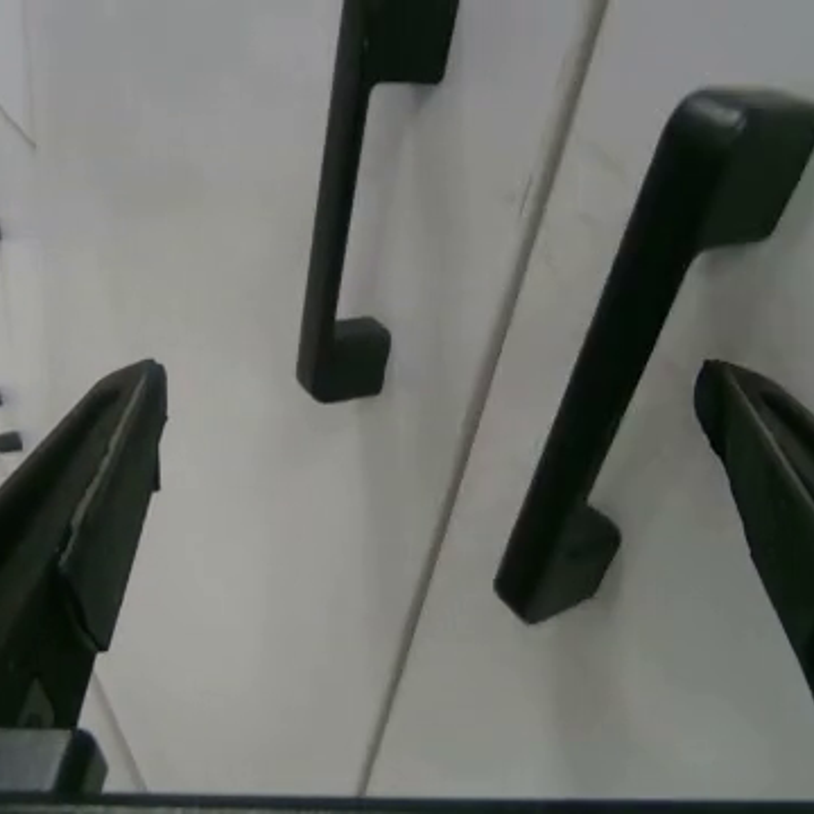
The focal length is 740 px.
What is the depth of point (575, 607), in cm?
18.0
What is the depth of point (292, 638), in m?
0.312
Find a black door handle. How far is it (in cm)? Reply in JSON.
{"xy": [738, 136], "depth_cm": 10.5}
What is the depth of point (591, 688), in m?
0.182
